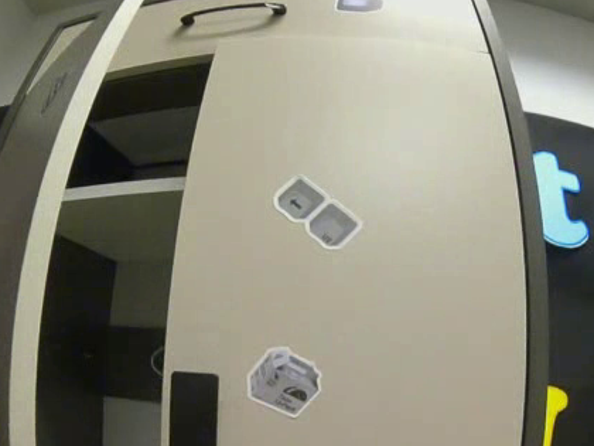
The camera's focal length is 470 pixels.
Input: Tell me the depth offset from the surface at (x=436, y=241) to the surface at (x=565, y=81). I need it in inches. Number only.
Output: 38.4
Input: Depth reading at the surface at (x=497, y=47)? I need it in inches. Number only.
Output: 15.6
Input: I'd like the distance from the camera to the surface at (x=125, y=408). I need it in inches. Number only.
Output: 22.2
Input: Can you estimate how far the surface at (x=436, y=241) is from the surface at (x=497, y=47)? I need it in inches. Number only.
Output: 10.8
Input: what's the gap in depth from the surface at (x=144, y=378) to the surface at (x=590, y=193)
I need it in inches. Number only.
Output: 17.6
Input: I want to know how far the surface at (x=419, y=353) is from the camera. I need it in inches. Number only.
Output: 9.6
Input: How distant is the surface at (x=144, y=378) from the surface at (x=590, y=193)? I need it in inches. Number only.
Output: 45.4
